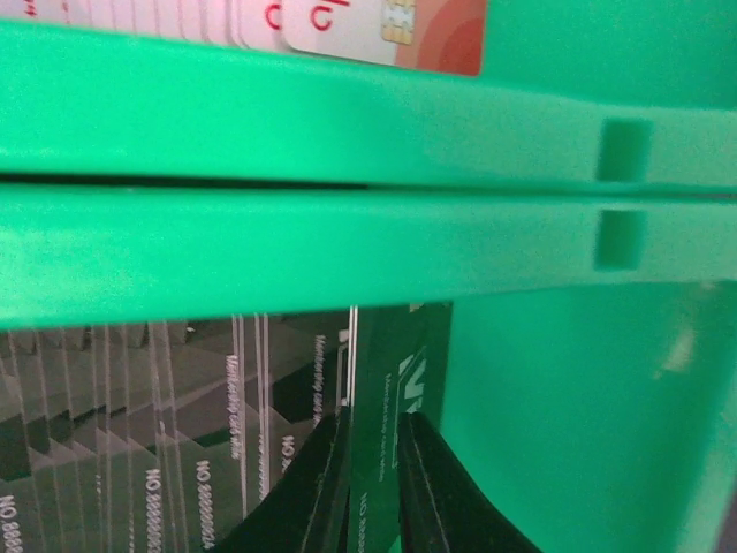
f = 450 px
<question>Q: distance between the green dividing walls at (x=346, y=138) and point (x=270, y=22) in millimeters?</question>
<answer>about 68 millimeters</answer>
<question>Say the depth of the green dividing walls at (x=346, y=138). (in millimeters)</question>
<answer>about 42 millimeters</answer>
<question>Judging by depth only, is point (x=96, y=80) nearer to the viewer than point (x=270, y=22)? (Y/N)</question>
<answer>Y</answer>
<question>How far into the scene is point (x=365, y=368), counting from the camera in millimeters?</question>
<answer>about 108 millimeters</answer>
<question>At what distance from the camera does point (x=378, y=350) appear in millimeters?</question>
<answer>about 110 millimeters</answer>
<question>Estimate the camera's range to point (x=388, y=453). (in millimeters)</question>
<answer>about 115 millimeters</answer>
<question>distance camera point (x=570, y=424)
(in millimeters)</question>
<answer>about 91 millimeters</answer>
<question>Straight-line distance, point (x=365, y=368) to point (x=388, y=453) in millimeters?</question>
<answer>about 25 millimeters</answer>
